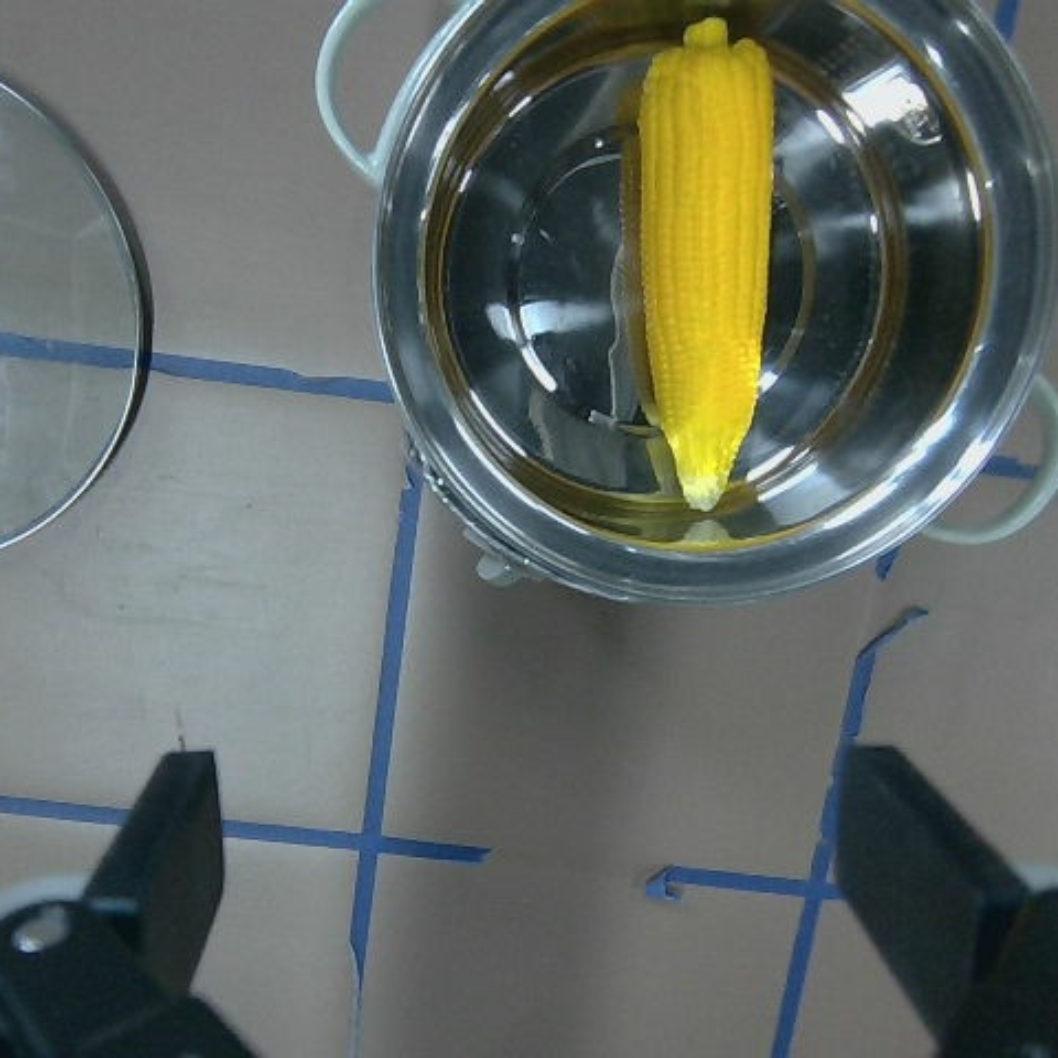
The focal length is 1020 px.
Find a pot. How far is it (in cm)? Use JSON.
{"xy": [459, 497], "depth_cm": 35.6}
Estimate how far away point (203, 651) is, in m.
0.498
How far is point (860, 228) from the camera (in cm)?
41.3
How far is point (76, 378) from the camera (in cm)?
48.0
